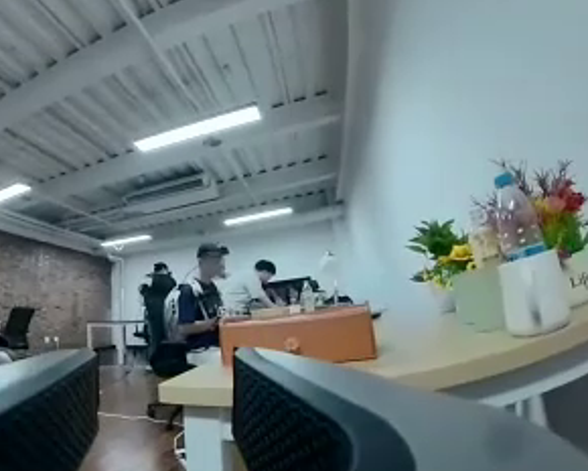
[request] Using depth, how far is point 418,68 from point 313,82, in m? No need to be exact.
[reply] 1.9 m
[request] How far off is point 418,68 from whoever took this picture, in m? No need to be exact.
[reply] 1.6 m
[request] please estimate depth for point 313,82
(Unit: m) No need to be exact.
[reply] 3.3 m
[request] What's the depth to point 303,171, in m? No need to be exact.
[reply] 5.3 m
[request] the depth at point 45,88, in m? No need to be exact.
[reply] 1.8 m
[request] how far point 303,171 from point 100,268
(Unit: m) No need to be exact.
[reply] 4.4 m
